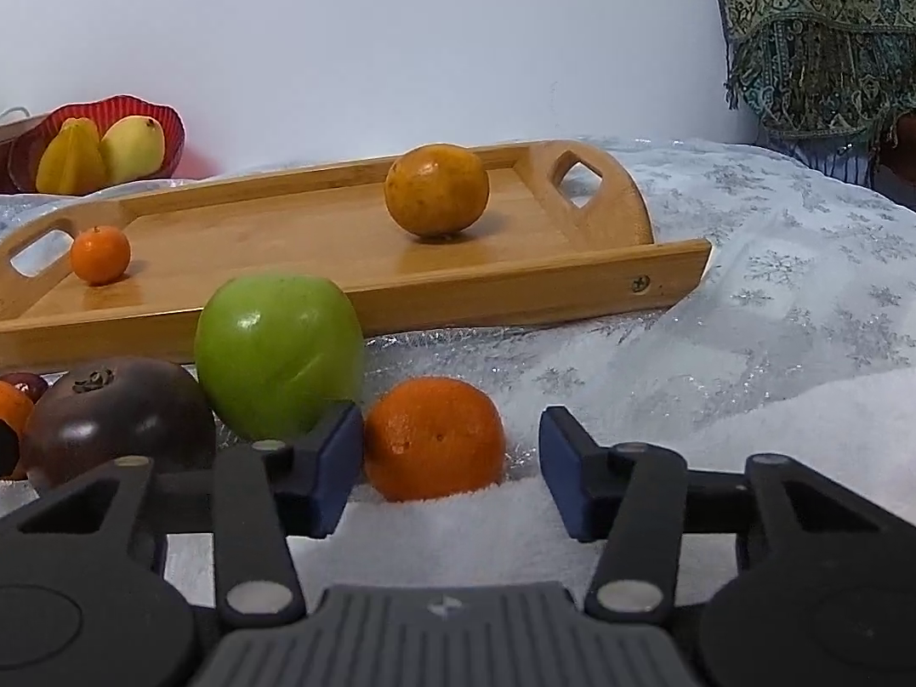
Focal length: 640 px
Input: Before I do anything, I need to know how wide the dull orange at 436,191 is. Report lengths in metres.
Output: 0.05 metres.
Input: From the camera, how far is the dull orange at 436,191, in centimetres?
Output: 31 centimetres.
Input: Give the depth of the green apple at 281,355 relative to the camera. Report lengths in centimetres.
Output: 18 centimetres.
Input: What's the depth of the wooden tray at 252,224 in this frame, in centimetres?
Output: 40 centimetres.
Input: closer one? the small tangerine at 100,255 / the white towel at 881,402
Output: The white towel.
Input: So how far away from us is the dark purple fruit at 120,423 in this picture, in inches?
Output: 6 inches.
